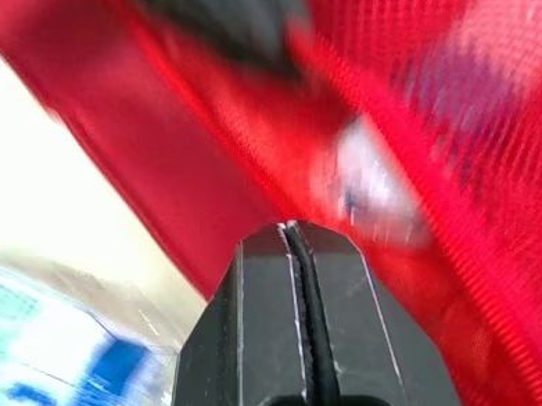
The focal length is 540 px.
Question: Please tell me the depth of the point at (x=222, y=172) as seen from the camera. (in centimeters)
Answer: 14.4 cm.

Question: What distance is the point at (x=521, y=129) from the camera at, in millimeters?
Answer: Looks like 142 mm.

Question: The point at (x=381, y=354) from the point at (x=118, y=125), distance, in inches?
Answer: 4.2 in or so.

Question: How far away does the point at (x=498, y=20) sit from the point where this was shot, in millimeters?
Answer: It's 150 mm away.

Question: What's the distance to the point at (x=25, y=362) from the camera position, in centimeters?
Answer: The depth is 11.0 cm.

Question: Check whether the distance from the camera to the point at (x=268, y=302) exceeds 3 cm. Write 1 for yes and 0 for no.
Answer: 1

